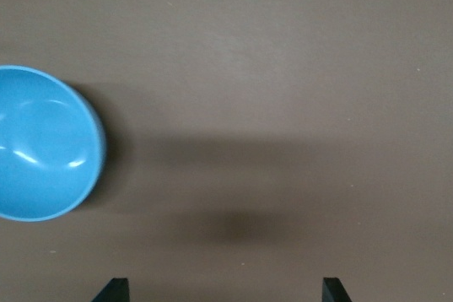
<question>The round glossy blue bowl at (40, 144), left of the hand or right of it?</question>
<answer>left</answer>
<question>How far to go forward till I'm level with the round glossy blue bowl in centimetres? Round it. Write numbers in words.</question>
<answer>sixteen centimetres</answer>
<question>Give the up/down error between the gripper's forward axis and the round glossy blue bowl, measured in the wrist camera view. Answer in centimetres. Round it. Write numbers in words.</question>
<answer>up: seven centimetres</answer>
